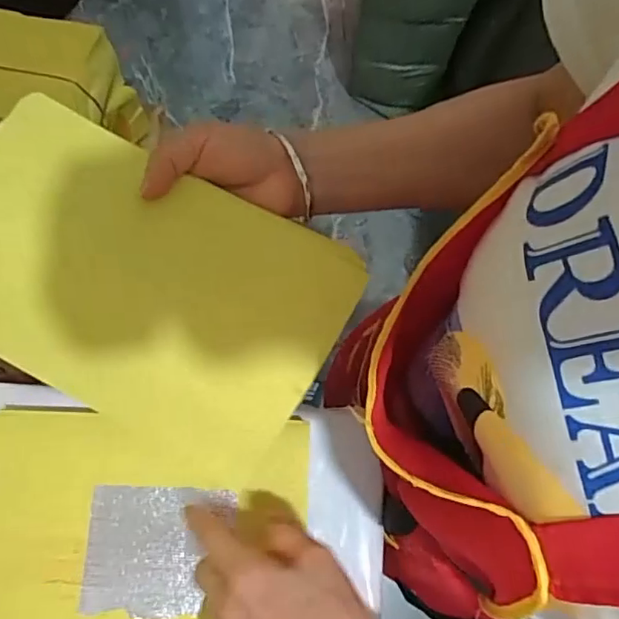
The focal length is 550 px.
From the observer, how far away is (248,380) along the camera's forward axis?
0.32 metres

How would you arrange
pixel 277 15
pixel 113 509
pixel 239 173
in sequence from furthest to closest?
pixel 277 15, pixel 113 509, pixel 239 173

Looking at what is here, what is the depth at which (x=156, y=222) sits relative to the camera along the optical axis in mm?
333

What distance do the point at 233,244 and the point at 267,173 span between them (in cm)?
4.7

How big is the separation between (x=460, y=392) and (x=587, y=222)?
0.272 ft

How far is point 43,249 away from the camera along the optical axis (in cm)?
31.5

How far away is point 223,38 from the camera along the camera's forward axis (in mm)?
1682

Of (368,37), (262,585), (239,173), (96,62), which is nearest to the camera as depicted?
(262,585)

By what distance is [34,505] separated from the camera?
376mm

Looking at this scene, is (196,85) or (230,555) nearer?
(230,555)

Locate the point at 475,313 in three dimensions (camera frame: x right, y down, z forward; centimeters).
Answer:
(6.5, 0.2, 22.5)

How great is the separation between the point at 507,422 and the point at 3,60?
1.21 metres

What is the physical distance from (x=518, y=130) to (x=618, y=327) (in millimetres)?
207

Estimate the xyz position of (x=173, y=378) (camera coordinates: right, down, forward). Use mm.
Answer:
(-81, 41, 319)

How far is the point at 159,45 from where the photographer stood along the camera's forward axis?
1660 millimetres

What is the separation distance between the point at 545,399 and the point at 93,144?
0.28 m

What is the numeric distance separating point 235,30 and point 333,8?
309 mm

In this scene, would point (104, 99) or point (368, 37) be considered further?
point (368, 37)

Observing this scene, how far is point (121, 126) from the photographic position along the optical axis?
50.39 inches

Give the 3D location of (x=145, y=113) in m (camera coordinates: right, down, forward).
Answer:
(-0.391, -0.465, 1.308)

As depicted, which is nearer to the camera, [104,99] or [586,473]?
[586,473]

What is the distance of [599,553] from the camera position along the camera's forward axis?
174 mm

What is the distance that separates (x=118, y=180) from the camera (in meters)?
0.33
